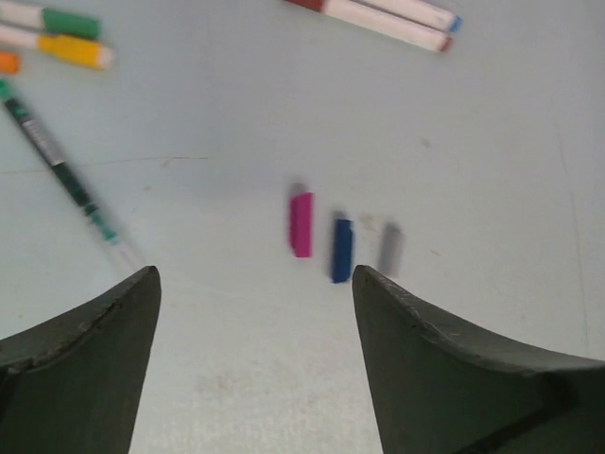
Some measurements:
Along the tool axis, the pen at pixel (125, 257) sits beyond the tool tip by six centimetres.
The lateral shift required before the jaws line up with the pen at pixel (125, 257) is eight centimetres left.
